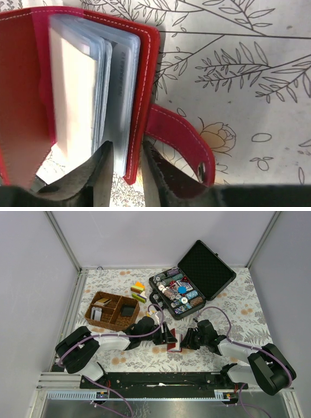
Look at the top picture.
Prompt: How far in front of the tool tip does the pale card at (x=70, y=92) sit along the gripper's axis, ignoring sideways offset? Answer in cm. No need to be exact.
Response: 2 centimetres

Prompt: Does the ray from the fingers go within 2.5 centimetres of the pale card at (x=70, y=92)? True or false?
Response: false

Prompt: If you want to line up with the strap at (x=178, y=138), is it a left or a right move?
Response: right

